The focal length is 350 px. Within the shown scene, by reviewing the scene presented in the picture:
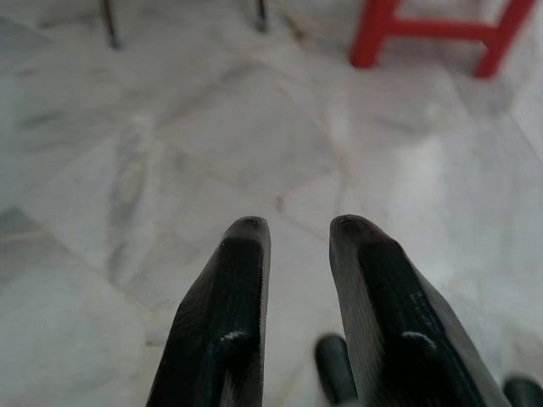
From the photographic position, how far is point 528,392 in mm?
597

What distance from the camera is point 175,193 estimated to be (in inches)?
31.73

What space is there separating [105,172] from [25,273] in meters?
0.299

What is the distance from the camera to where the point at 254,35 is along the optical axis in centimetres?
92.6

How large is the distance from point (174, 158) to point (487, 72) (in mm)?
782

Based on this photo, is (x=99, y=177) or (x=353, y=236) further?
(x=99, y=177)

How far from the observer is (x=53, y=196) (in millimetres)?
844

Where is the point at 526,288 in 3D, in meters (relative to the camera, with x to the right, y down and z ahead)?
(0.480, 0.166, 0.655)

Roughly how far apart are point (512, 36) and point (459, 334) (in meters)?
0.923

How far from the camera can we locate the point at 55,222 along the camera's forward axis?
82.6cm

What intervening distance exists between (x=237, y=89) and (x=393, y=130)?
400 millimetres

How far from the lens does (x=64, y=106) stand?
0.914 metres

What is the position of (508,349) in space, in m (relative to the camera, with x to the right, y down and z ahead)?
(0.426, 0.270, 0.625)

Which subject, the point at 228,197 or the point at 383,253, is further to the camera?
the point at 228,197

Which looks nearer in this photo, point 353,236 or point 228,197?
point 353,236

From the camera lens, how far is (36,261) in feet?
2.649

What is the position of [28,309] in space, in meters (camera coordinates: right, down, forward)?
(-0.559, 0.245, 0.772)

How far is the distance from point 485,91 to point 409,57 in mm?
200

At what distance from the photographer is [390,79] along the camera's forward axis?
0.854 metres

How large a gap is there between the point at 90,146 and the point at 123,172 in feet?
0.412

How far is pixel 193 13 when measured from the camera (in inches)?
38.29
